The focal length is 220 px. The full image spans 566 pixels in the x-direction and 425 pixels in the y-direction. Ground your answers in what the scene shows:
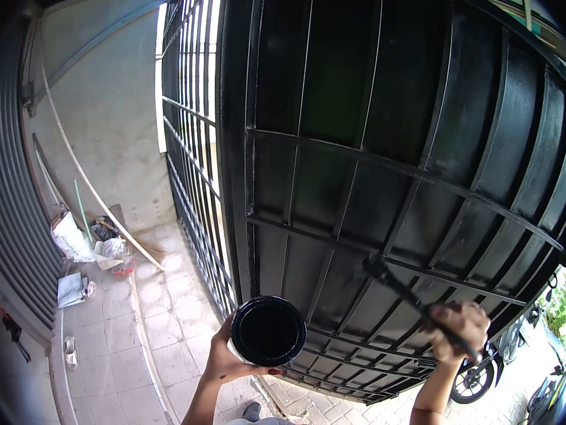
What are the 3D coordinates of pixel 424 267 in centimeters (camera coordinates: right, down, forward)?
(31.6, 12.2, 40.3)

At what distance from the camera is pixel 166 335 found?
1.183 m

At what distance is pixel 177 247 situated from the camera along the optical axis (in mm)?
1955

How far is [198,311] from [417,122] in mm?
1675

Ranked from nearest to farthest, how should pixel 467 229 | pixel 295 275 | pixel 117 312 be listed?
pixel 467 229
pixel 295 275
pixel 117 312

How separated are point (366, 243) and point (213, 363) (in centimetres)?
38.2

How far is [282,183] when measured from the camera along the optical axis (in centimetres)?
43.8

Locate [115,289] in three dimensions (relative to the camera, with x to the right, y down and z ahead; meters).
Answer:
(-1.306, 0.583, 1.243)

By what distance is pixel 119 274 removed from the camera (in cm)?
133.9

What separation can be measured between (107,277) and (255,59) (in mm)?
1886

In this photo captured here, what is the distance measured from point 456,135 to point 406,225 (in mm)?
209

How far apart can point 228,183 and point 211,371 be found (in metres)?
0.380

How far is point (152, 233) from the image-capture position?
2093 mm

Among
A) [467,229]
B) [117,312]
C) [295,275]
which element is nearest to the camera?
[467,229]

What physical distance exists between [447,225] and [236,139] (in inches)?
18.07

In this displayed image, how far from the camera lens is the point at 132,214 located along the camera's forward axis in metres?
1.934

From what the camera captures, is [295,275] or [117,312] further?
[117,312]

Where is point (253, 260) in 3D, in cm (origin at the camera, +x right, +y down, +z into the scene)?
(-8.5, 13.8, 61.8)

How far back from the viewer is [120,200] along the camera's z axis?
70.39 inches

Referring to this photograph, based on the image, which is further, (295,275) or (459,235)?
(295,275)

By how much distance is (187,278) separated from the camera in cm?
164.4

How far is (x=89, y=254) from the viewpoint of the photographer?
1362mm
